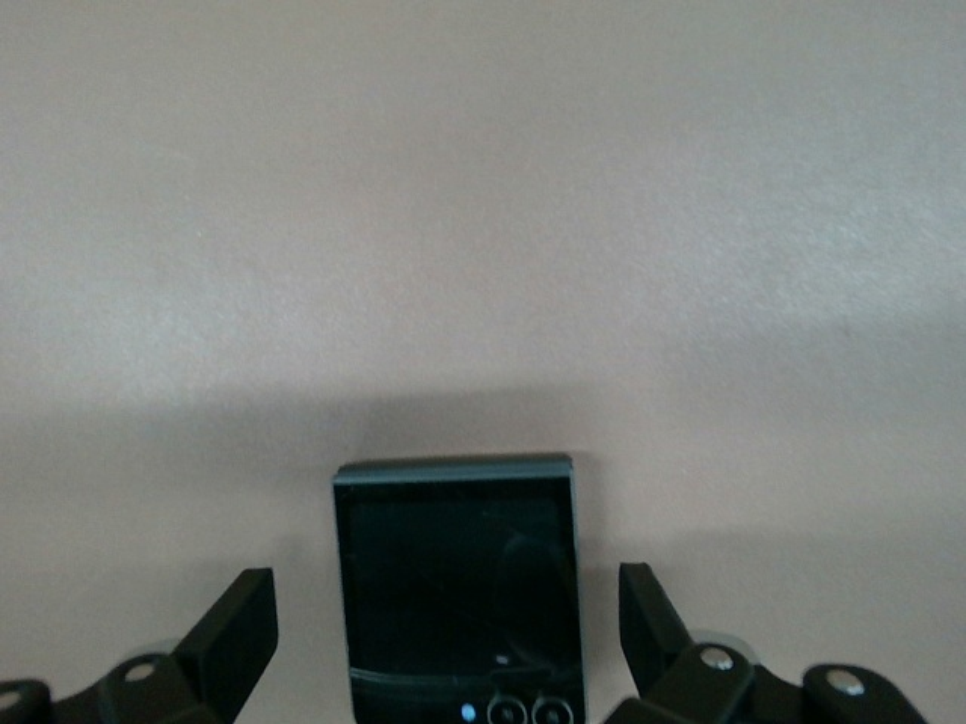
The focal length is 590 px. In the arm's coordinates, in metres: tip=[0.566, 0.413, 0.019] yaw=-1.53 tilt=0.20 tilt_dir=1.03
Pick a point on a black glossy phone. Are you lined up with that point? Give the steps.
Black glossy phone: at (458, 581)
Spot straight below the gripper: (451, 570)
Gap right in the picture: about 0.001 m
Gap up in the picture: about -0.003 m
Picture right, in the arm's axes = (cos(yaw), sin(yaw)) = (cos(-1.53), sin(-1.53)) = (0.041, -0.999)
Picture up, in the arm's axes = (-sin(yaw), cos(yaw)) = (0.999, 0.041)
Move = gap right * picture right + gap up * picture up = 0.001 * (0.041, -0.999) + (-0.003) * (0.999, 0.041) = (-0.003, -0.001) m
Goal = tip + move = (0.566, 0.413) + (-0.003, -0.001) = (0.563, 0.412) m
Length of the move = sqrt((-0.003)^2 + (-0.001)^2) = 0.003 m
Lined up (within 0.02 m)? 0.003 < 0.02, so yes
